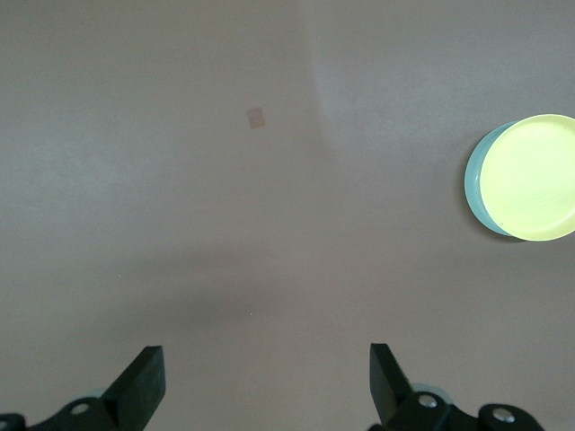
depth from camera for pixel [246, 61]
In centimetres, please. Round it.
Pixel [246, 61] sits about 53cm away.
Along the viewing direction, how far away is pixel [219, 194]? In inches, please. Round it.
I'd say 22in.
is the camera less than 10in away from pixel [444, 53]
Nope
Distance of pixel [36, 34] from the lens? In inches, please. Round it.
That's 21in.
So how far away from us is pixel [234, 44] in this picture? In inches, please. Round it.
The depth is 21in.
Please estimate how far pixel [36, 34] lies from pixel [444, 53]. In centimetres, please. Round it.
Straight line: 62cm.
